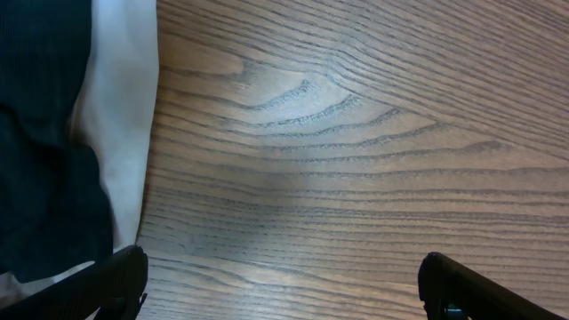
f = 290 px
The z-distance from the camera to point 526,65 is 19 centimeters.
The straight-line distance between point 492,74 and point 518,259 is 15 centimeters.
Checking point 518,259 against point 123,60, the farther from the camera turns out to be point 518,259.
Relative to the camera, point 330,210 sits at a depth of 19 centimeters.
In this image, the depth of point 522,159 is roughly 21 centimeters.
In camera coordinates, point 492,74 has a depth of 19 centimeters.
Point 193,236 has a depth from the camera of 18 centimeters.
